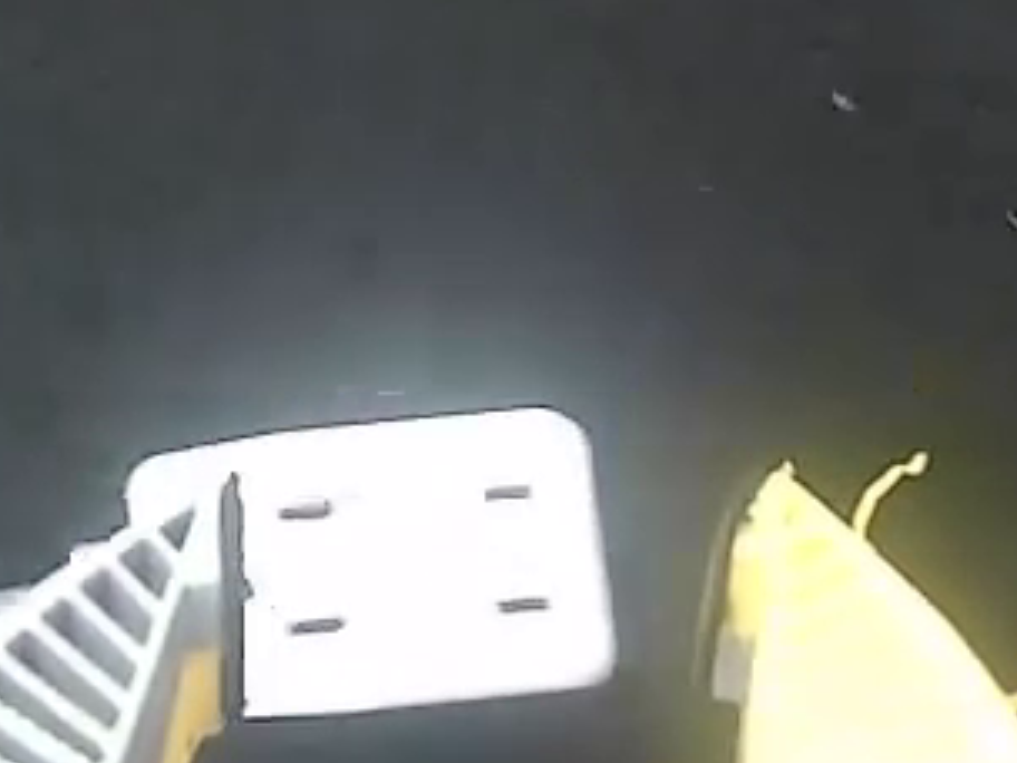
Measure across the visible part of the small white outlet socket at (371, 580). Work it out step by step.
Real size: about 3.1 cm
Edges: (354, 426), (386, 708)
Size in the image = sqrt((386 - 354)^2 + (708 - 426)^2) = 284 px
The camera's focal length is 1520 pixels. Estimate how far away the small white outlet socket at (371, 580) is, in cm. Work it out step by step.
Depth = focal length * real size / size in the image = 1520 * 3.1 / 284 = 16.6 cm
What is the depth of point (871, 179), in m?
0.21
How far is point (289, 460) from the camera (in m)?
0.17
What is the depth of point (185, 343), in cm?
19.0
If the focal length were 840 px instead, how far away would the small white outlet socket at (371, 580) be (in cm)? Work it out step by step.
Depth = focal length * real size / size in the image = 840 * 3.1 / 284 = 9.2 cm
